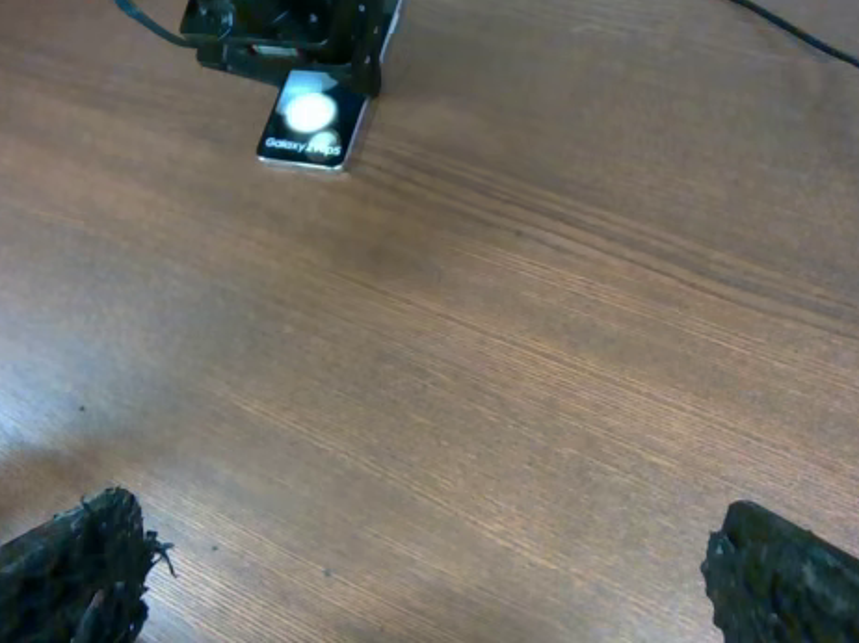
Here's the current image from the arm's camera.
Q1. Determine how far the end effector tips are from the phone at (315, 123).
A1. 390 millimetres.

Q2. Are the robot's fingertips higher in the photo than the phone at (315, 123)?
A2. No.

